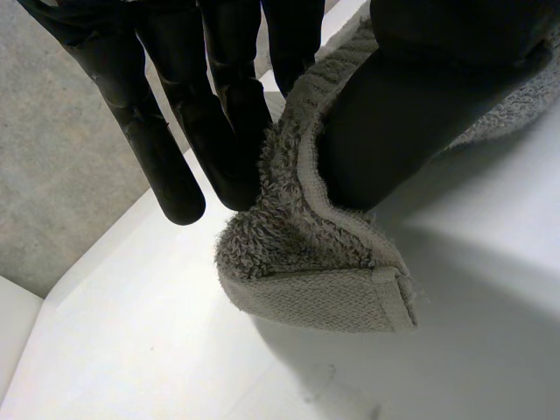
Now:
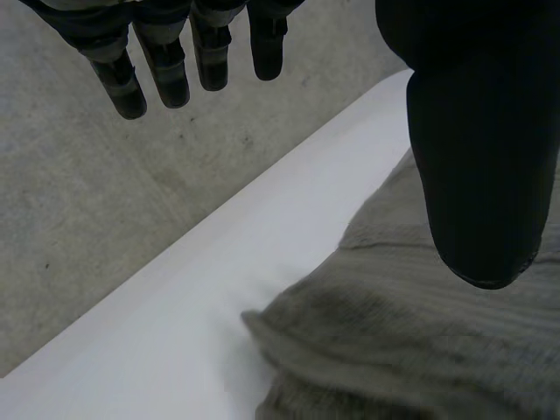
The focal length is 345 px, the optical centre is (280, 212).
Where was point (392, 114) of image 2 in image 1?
out of view
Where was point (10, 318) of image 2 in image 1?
[121, 161]
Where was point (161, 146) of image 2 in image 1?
out of view
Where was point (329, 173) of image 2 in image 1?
out of view
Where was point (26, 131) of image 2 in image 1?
out of view
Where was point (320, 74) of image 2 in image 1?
out of view
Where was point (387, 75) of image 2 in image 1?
out of view
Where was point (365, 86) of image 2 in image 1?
out of view
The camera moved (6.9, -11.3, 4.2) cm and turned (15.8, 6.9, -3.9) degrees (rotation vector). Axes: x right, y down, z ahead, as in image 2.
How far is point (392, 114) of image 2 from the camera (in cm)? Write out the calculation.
Match in image 1: out of view, so can't triangulate
Depth ~ 57.6 cm
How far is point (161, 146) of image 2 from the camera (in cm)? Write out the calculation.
Match in image 1: out of view, so can't triangulate
Depth ~ 62.9 cm
